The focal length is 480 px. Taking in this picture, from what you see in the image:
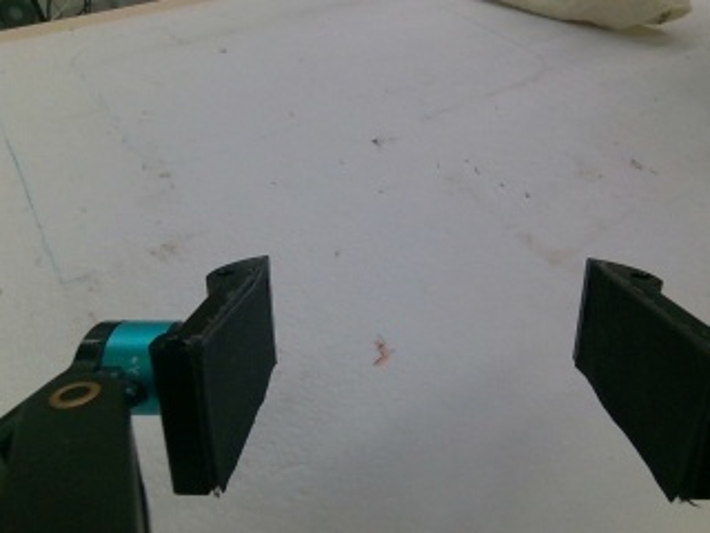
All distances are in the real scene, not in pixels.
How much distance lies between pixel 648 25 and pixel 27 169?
18.31 inches

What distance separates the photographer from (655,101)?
0.31 meters

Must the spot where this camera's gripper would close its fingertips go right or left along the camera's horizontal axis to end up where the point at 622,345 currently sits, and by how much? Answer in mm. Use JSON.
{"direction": "right", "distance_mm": 34}

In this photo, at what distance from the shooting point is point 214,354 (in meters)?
0.08

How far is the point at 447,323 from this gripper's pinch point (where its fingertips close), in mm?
83

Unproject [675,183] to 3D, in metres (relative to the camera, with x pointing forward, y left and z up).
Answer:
(0.251, -0.174, 0.045)

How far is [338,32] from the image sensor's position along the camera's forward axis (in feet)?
1.23

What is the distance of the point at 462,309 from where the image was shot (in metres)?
0.20

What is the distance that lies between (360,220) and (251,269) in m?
0.13

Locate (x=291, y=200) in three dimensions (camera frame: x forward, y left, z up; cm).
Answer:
(24.1, 3.1, 3.2)

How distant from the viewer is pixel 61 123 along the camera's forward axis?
287 mm

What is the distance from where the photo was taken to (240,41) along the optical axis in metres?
0.36

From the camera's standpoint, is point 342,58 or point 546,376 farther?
point 342,58

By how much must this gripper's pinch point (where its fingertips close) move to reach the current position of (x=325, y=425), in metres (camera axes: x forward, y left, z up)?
(0.052, 0.026, -0.047)

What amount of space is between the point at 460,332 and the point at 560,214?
0.09 m

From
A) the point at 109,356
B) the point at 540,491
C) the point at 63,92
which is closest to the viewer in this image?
the point at 109,356

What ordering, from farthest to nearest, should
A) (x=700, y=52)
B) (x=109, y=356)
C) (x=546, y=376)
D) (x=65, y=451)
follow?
(x=700, y=52) > (x=546, y=376) > (x=109, y=356) > (x=65, y=451)

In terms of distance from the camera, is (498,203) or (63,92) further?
(63,92)

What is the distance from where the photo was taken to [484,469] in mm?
154

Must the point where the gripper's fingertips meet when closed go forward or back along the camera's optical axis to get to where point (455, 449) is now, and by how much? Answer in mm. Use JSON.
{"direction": "forward", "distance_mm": 45}

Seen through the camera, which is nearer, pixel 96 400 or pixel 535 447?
pixel 96 400

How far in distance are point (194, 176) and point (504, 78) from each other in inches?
8.53

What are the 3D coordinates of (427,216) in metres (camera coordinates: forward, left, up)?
(0.233, -0.035, 0.024)

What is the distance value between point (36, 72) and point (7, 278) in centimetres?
19.1

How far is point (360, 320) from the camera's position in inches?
7.59

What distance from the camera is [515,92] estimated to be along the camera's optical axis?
314mm

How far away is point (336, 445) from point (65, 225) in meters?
0.17
